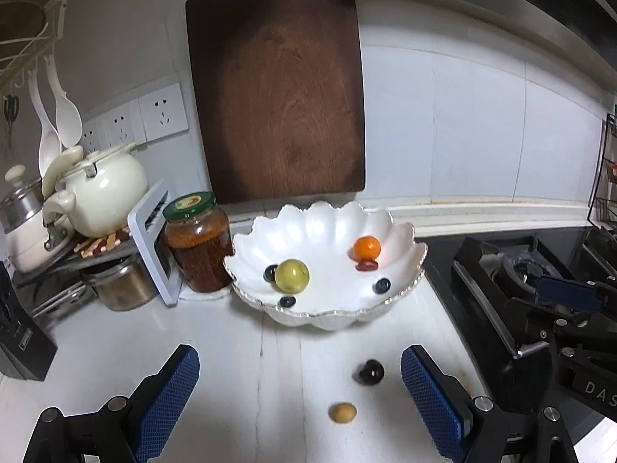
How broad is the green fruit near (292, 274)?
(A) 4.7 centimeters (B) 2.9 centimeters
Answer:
A
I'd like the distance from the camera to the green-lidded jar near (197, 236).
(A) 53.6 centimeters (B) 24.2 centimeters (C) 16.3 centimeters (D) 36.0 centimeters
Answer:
D
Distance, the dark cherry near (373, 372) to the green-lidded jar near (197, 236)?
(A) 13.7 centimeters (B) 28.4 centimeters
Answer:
B
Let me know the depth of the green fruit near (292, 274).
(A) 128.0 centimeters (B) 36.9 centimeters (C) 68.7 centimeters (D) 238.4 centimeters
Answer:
B
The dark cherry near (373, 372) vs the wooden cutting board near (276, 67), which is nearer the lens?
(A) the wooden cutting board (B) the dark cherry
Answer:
B
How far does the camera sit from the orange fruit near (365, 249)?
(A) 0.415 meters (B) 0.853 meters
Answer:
A
